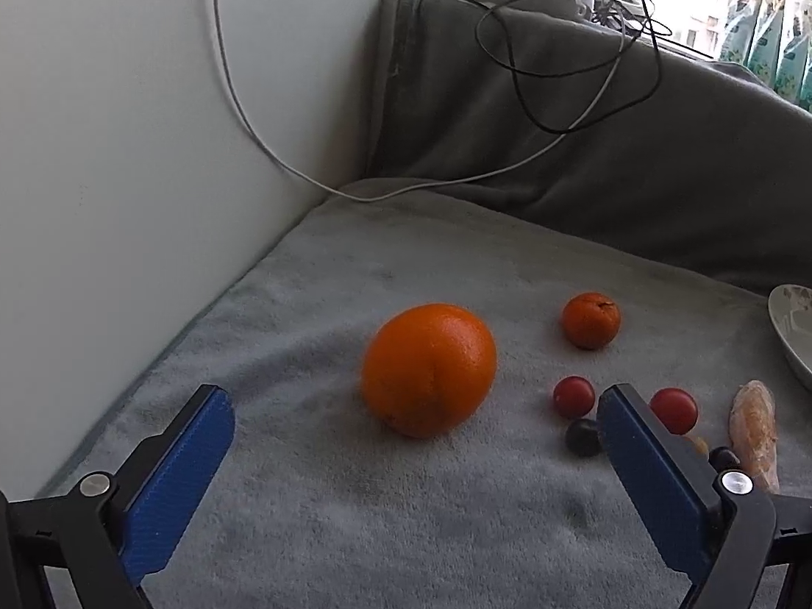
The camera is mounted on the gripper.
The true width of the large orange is 62 mm.
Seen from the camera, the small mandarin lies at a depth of 285 mm.
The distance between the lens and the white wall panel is 134 mm.
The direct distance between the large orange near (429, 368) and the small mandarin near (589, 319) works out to 138 mm.
